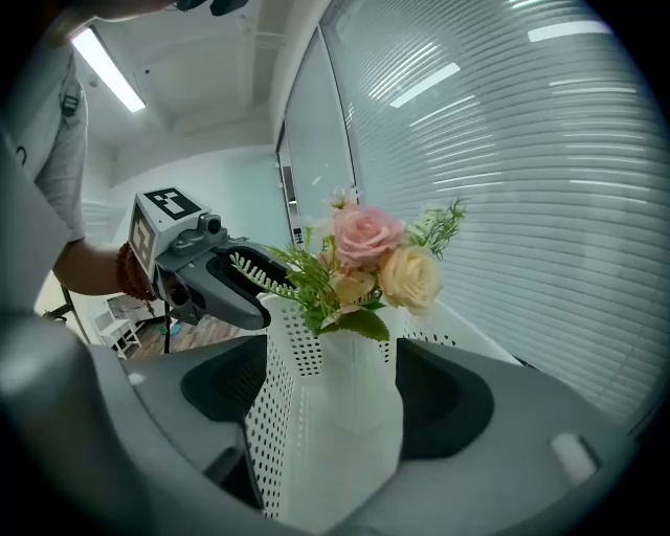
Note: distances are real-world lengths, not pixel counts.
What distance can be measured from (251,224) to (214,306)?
2643 mm

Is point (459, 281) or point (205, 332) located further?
point (205, 332)

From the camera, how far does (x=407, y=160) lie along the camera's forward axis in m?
0.415

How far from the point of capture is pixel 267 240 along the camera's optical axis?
2.515 m

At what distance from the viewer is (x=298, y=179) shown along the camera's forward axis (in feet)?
4.545

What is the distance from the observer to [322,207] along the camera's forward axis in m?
1.066

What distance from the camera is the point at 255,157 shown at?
216.1 centimetres

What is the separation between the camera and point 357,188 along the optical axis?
661mm

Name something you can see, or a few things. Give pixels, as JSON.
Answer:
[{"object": "flowers", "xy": [365, 258]}]

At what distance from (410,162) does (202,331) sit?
268.7cm

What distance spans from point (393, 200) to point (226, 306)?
565 millimetres

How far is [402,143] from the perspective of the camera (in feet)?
1.332

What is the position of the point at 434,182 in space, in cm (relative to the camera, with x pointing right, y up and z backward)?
(27.9, 22.2, -36.4)

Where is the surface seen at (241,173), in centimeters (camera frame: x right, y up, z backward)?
(-148.0, 145.0, -213.0)

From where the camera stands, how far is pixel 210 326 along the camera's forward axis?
180.1 centimetres

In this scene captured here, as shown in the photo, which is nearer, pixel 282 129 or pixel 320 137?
pixel 320 137

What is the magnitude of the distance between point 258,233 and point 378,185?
7.717 feet

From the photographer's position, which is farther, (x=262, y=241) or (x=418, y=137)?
(x=262, y=241)
